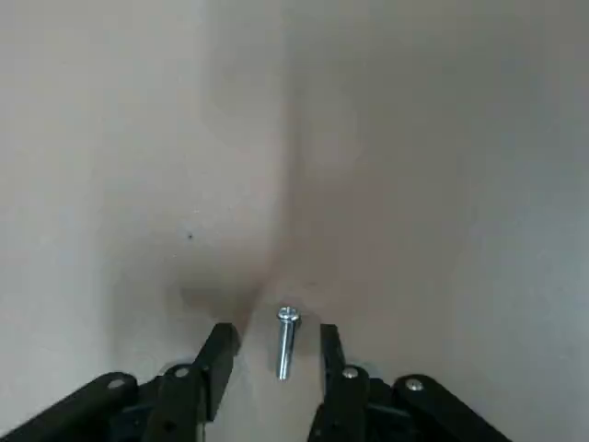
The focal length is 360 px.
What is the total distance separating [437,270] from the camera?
154 mm

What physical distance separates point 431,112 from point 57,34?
0.493 feet

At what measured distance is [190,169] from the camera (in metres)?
0.146

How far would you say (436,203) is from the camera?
0.150 meters

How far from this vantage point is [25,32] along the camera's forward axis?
0.138m

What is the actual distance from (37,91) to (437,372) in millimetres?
207

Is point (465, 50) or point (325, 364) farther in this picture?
point (465, 50)

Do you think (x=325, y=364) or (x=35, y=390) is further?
(x=35, y=390)

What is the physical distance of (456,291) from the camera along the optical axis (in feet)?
0.511

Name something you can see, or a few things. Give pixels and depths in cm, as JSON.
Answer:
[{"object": "long silver screw", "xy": [286, 343], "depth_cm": 15.6}]

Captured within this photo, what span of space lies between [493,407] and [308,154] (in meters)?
0.144

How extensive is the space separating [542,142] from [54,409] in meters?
0.191

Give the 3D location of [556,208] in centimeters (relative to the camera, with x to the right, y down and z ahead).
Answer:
(11.1, -0.7, 15.1)

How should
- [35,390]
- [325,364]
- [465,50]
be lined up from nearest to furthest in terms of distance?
[325,364], [465,50], [35,390]

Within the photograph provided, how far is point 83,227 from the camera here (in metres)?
0.149

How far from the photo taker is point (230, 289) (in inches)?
6.08

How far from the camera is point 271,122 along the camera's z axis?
14.4 cm

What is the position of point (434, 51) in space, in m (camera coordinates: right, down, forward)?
(0.055, -0.069, 0.140)
